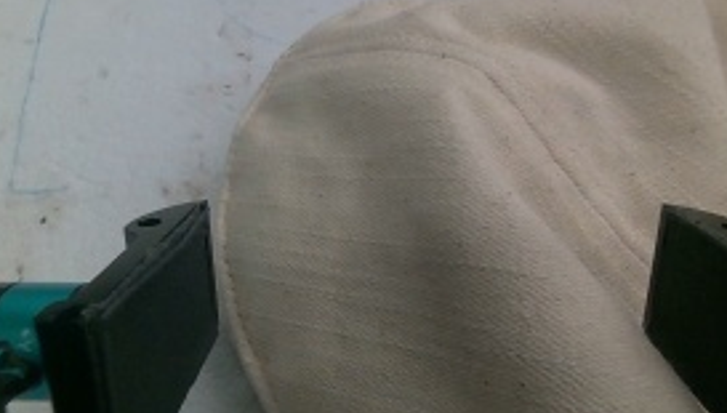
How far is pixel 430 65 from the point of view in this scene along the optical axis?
0.105 metres

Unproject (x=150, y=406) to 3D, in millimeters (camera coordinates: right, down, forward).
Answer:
(-27, 26, 74)

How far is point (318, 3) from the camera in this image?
0.661 feet

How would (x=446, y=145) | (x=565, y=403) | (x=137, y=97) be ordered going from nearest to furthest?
1. (x=565, y=403)
2. (x=446, y=145)
3. (x=137, y=97)

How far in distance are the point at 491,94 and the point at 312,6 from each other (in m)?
0.113

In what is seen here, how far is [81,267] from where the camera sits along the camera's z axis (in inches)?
5.21

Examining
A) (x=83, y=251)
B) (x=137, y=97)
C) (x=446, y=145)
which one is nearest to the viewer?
(x=446, y=145)

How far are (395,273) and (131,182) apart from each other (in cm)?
8.7

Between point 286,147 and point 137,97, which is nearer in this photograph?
point 286,147

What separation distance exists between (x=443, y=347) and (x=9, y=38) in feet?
0.538

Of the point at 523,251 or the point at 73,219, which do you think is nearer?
the point at 523,251

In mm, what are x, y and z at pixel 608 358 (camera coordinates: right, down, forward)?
(35, 22, 82)

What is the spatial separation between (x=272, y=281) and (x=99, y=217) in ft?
0.202

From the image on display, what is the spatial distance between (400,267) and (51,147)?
110 millimetres

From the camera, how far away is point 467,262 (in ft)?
0.294

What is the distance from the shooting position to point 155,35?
18.2 centimetres

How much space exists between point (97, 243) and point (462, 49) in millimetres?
94

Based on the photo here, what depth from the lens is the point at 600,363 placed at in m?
0.083

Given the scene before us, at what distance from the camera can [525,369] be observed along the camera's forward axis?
8.3 cm

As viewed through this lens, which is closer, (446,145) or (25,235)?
(446,145)

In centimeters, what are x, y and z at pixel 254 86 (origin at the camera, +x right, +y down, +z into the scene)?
(-3.2, -3.6, 17.3)

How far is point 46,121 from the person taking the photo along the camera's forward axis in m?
0.157

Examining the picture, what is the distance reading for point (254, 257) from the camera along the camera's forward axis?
96 millimetres
